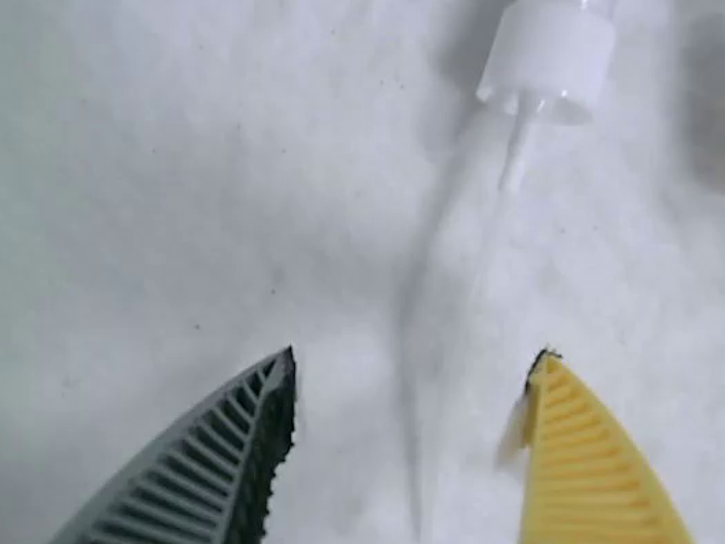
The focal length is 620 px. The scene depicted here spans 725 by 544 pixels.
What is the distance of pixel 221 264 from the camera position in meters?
0.141

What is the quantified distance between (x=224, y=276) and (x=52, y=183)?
44 millimetres

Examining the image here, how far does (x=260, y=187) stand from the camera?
0.138 m

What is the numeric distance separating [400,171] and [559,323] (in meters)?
0.049

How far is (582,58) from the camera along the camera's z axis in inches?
4.43

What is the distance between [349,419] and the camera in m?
0.144

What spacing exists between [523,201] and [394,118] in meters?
0.034

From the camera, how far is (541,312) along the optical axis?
5.53 inches

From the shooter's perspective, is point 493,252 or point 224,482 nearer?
point 224,482

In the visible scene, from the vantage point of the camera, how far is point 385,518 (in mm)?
147

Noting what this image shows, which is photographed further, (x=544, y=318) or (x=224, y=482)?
(x=544, y=318)

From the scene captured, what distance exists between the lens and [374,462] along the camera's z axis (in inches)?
5.72

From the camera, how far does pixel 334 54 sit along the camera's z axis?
0.442 feet

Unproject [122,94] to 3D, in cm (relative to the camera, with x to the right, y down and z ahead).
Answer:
(-5.3, -3.9, 13.6)

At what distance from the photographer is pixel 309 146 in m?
0.137

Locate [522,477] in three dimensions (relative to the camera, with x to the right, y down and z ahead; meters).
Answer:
(0.037, 0.048, 0.145)

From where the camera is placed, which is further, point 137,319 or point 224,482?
point 137,319

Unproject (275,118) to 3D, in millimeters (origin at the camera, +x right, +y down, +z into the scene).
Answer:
(-19, -34, 137)

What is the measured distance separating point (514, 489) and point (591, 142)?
8.0 cm

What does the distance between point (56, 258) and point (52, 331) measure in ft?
0.057

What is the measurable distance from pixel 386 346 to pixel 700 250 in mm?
72
